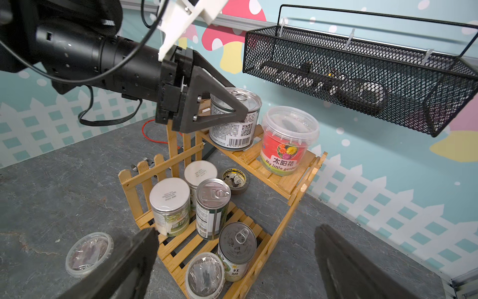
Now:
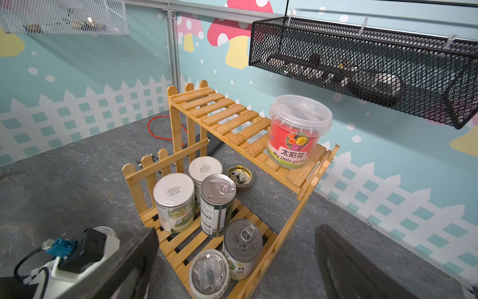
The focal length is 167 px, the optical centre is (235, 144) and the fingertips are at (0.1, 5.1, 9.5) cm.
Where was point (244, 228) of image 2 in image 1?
[238, 231]
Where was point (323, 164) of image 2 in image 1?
[312, 171]
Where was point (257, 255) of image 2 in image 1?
[251, 256]
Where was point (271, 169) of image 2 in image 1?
[264, 176]
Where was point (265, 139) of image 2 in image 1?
[258, 147]
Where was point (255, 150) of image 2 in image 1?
[249, 157]
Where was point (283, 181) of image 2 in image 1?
[275, 188]
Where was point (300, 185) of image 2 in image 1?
[291, 191]
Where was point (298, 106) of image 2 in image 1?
[289, 117]
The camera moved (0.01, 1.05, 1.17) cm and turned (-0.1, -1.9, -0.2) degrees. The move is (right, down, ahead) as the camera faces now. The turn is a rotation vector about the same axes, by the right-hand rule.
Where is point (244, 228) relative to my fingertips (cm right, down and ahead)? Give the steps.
Same point in image 1: (238, 231)
Lens distortion: small
Corrected for the turn = (238, 231) rotated by (0.1, 1.9, 0.2) degrees = (243, 231)
Parallax in y = 231 - 228 = 3 px, too small to triangulate
Estimated depth ≈ 33.5 cm
Right of the camera ≈ 1.7 cm
Down from the camera ≈ 15.7 cm
Offset = (right, down, depth) - fingertips = (1.7, 15.7, 33.5) - (0.1, 5.1, 9.5) = (1.6, 10.6, 24.0) cm
Is that point where the fingertips would close? no
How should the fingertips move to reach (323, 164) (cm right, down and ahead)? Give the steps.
Same point in image 1: (312, 171)
Lens distortion: small
Corrected for the turn = (312, 171) rotated by (0.1, 1.9, 0.2) degrees = (319, 171)
Parallax in y = 171 - 164 = 7 px, too small to triangulate
Estimated depth ≈ 20.9 cm
Right of the camera ≈ 11.1 cm
Down from the camera ≈ 2.3 cm
Offset = (right, down, depth) - fingertips = (11.1, 2.3, 20.9) - (0.1, 5.1, 9.5) = (11.0, -2.8, 11.4) cm
Is that point where the fingertips would close? no
